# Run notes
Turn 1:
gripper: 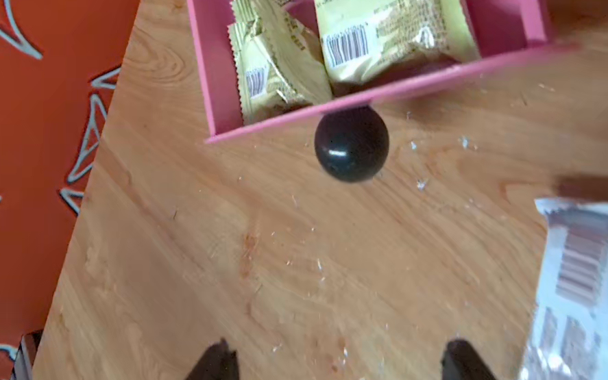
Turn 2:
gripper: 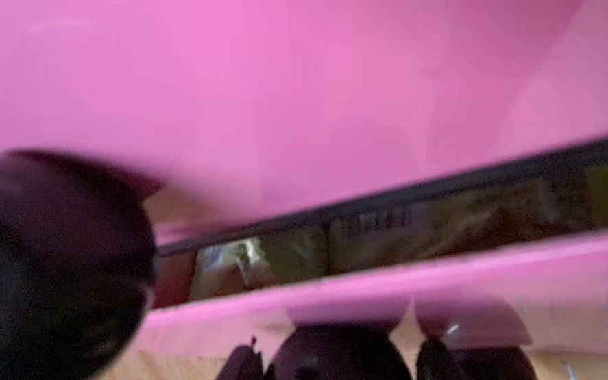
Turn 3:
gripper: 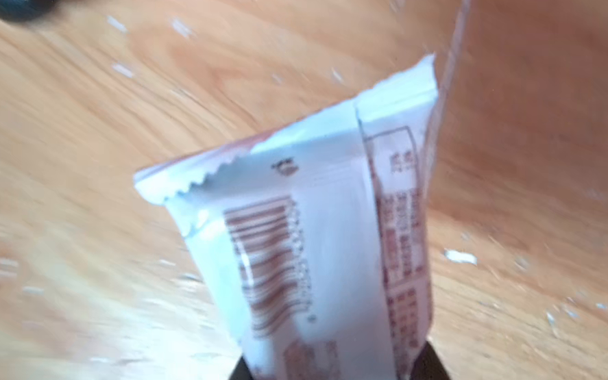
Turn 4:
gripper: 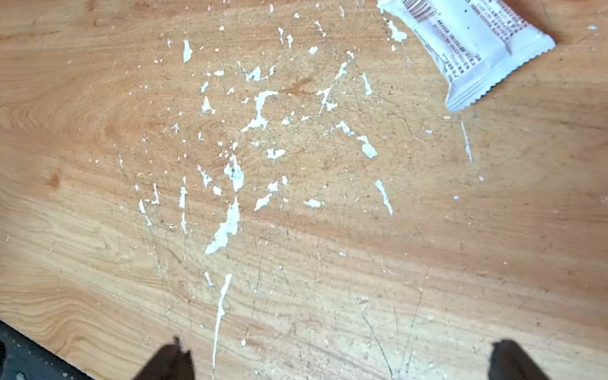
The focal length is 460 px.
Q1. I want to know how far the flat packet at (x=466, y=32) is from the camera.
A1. Approx. 209 mm

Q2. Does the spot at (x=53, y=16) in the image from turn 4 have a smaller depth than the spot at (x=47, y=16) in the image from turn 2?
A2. No

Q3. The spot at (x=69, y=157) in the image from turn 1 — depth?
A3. Approx. 605 mm

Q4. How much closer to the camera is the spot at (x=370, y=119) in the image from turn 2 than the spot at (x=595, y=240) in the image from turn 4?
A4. 139 mm

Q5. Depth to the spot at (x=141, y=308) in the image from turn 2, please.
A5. Approx. 71 mm

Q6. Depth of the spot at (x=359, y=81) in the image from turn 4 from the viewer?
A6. Approx. 262 mm

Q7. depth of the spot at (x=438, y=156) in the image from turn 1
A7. Approx. 205 mm

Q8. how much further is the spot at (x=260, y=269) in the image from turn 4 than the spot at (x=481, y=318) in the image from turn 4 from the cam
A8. Approx. 72 mm

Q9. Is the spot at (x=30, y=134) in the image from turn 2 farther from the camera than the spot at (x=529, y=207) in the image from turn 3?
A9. No

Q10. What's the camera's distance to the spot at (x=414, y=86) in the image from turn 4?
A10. Approx. 243 mm

